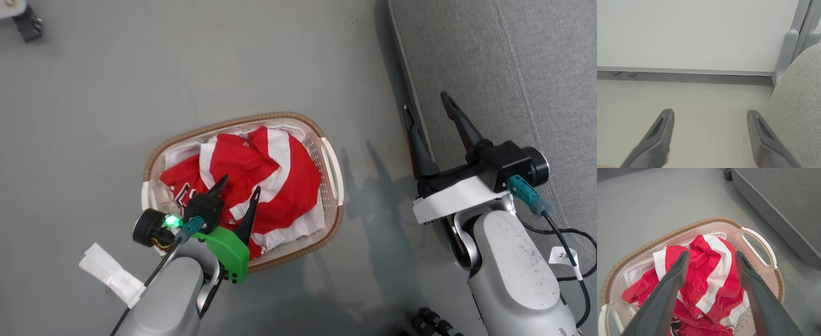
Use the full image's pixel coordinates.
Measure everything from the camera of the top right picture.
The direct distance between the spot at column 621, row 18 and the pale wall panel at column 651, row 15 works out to 0.098 metres.
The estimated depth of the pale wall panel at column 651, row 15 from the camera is 0.559 metres.
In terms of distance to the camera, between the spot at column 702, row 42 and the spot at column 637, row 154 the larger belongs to the spot at column 702, row 42.
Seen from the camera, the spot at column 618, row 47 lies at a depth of 0.632 metres.
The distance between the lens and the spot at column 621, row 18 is 0.566 metres.
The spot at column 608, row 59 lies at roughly 0.665 metres from the camera.
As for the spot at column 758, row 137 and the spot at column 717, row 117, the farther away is the spot at column 717, row 117.
